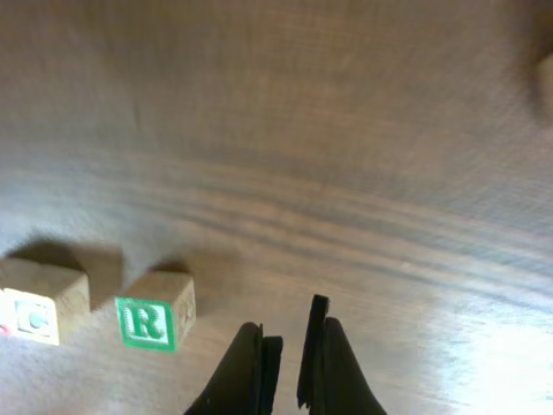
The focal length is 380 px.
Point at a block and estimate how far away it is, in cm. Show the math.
Position in the image: (156, 306)
Edge pixels: (116, 311), (195, 311)
Size in the image = 195 − 116 = 79 px
Physical size ≈ 4.2 cm
Distance from the camera = focal length × physical size ÷ size in the image = 380 × 4.2 ÷ 79 = 20.2 cm
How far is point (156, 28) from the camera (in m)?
0.173
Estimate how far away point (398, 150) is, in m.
0.171
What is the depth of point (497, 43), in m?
0.151
